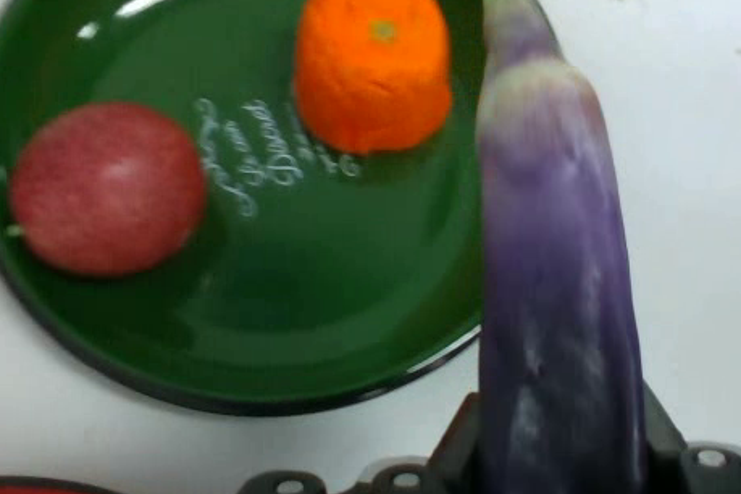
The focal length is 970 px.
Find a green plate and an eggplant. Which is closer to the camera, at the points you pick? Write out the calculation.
Green plate: pixel (202, 307), depth ≈ 34.8 cm
Eggplant: pixel (556, 325), depth ≈ 15.8 cm
Depths: 15.8 < 34.8
Closer: eggplant
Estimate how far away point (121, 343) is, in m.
0.335
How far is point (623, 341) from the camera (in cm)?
15.9
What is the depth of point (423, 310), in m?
0.348
